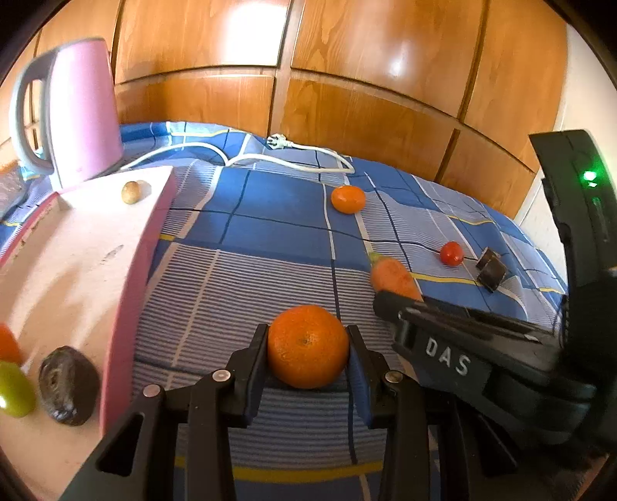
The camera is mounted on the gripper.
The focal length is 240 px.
Ignore everything else; how wide is the mandarin?
~1.4 inches

What depth would a depth sensor at the camera report for the mandarin?
~3.8 inches

What's the distance between the pink tray near (127, 278) and the mandarin near (307, 346)?
~4.0 inches

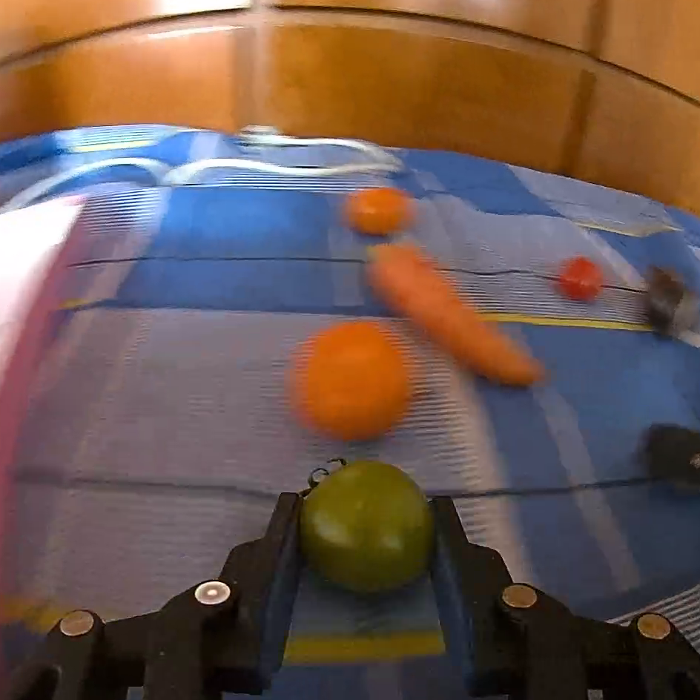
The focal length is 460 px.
Ignore everything else; how wide is the green fruit?
~1.3 inches

What depth would a depth sensor at the camera report for the blue checked bedspread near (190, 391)?
~6.6 inches

What's the distance between the green fruit near (369, 526) and the red tomato near (580, 277)?
~8.5 inches

